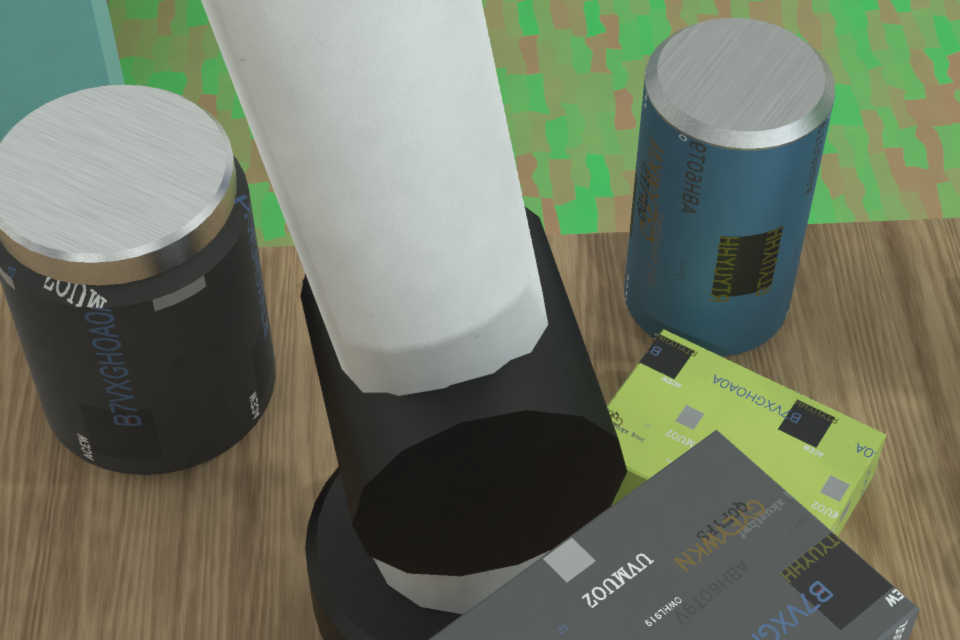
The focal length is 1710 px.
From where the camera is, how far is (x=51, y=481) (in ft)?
2.073

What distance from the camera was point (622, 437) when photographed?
2.004 feet

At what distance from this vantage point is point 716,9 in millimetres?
2236

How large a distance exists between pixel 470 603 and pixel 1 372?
225mm

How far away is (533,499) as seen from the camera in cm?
49.0

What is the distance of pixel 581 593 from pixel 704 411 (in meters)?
0.273

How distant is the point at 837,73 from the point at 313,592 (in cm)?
171.5

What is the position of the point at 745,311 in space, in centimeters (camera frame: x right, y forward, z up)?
(10.0, 64.3, 0.3)

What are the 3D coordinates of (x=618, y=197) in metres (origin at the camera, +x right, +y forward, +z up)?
(0.164, 2.022, 0.145)

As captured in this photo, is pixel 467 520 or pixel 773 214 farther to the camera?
pixel 773 214

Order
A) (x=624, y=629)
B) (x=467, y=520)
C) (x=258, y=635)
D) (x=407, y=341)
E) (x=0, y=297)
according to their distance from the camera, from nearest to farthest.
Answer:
(x=624, y=629)
(x=407, y=341)
(x=467, y=520)
(x=258, y=635)
(x=0, y=297)

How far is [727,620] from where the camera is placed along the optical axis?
34.9 cm

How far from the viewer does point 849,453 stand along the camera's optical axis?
60.6cm

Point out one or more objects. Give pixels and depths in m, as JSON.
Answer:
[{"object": "can", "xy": [725, 181], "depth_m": 0.588}]

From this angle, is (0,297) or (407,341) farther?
(0,297)

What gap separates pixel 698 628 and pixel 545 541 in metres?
0.163

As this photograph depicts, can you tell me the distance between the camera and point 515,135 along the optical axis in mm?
2089

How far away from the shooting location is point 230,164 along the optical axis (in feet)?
1.862
